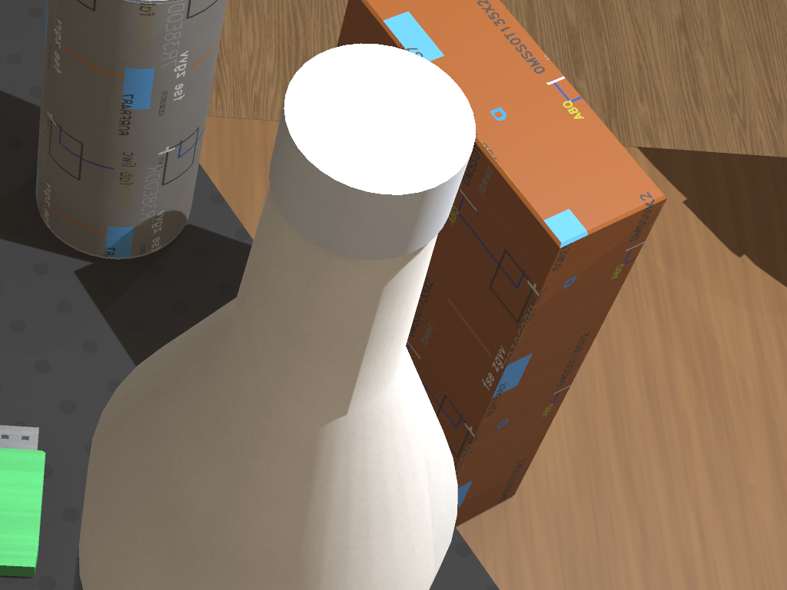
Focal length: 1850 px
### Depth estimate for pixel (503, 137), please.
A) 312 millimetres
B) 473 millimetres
B) 473 millimetres

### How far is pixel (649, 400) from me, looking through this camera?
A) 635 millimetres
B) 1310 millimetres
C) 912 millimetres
A) 635 millimetres

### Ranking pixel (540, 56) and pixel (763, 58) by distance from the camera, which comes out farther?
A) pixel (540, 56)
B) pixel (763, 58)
B) pixel (763, 58)

